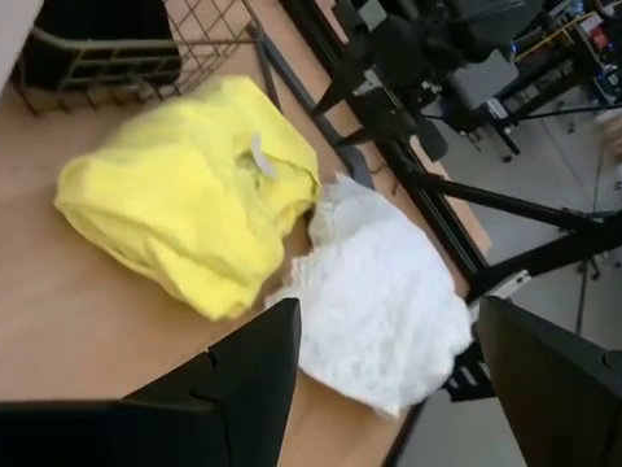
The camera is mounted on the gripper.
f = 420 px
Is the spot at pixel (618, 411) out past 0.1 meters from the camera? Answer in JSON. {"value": false}
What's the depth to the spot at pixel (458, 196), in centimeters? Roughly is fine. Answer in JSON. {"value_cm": 68}
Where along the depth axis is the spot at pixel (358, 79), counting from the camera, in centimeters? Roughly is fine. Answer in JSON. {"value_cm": 42}
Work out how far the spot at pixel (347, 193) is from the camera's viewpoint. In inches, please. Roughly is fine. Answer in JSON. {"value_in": 21}
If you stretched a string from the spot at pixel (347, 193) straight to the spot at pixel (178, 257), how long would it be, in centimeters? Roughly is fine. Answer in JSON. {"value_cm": 25}
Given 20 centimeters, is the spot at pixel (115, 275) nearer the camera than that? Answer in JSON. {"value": false}
